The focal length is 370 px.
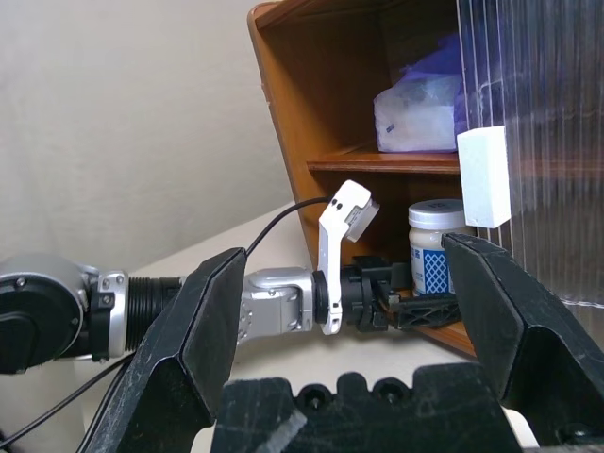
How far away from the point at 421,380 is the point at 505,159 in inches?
7.64

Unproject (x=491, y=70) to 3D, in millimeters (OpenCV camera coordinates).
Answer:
(108, -87, 208)

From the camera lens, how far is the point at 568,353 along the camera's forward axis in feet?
0.199

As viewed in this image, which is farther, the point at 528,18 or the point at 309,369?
the point at 309,369

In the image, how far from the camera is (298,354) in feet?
1.113

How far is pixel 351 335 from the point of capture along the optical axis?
35.5 cm

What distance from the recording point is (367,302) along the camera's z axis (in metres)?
0.315

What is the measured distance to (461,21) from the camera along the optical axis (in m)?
0.211

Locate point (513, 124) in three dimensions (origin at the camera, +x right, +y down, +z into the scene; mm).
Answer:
(120, -57, 207)

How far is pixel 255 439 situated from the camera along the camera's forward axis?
5.6cm

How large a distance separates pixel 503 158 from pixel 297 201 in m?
0.231

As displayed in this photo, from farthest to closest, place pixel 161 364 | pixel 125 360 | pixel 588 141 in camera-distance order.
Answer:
1. pixel 125 360
2. pixel 588 141
3. pixel 161 364

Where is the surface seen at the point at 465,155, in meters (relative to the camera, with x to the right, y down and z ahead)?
(0.099, -0.042, 0.221)

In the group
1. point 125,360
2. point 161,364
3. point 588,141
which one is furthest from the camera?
point 125,360

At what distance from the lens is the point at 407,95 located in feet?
0.950

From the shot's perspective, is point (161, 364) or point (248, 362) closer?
point (161, 364)

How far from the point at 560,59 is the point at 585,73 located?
0.013 metres

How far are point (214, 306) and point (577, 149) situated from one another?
19.9 cm

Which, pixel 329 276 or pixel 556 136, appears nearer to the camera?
pixel 556 136

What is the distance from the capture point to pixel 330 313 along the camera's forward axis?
313 millimetres

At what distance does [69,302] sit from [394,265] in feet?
0.814

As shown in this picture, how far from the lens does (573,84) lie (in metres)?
0.181
